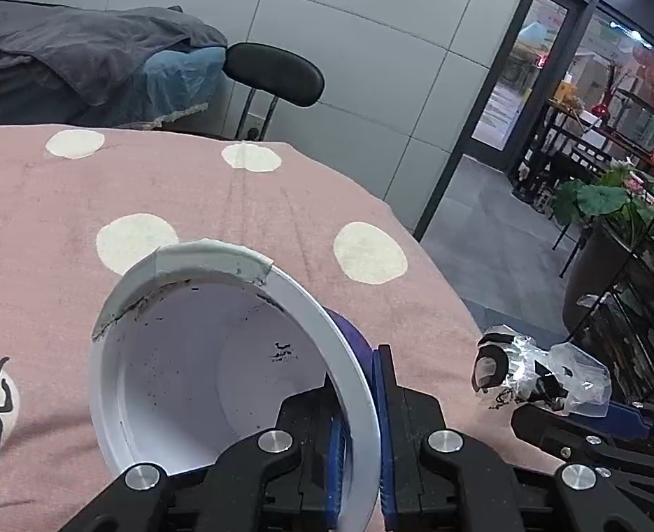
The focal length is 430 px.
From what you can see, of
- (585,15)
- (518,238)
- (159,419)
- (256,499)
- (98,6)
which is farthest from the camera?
(585,15)

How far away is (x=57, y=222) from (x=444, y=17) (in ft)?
3.840

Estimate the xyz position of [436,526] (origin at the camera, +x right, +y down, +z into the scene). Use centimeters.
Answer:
(1.9, 4.7, 6.5)

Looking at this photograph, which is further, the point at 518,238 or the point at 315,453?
the point at 518,238

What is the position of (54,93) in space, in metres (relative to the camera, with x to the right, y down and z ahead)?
(-0.529, -0.320, 0.655)

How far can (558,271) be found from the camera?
2.669 metres

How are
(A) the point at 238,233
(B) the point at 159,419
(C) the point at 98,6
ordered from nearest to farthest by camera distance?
1. (B) the point at 159,419
2. (A) the point at 238,233
3. (C) the point at 98,6

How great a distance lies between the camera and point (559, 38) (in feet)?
11.281

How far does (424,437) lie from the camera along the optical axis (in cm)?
7.8

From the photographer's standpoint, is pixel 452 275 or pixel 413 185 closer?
pixel 413 185

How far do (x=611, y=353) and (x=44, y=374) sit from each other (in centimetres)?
140.5

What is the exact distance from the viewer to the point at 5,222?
280 millimetres

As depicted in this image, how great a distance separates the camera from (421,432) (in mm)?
83

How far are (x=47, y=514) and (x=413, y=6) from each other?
1.323 meters

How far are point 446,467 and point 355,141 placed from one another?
1.328 m

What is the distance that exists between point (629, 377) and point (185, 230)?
1.230 m

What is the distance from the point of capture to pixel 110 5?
1.196m

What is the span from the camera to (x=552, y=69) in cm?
360.0

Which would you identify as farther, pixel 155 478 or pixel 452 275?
pixel 452 275

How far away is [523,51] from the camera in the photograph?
143.16 inches

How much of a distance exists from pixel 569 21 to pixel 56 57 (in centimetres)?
447.4

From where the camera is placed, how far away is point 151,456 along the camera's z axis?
12.0 centimetres

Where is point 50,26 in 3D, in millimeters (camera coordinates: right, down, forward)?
(-607, -499, 673)
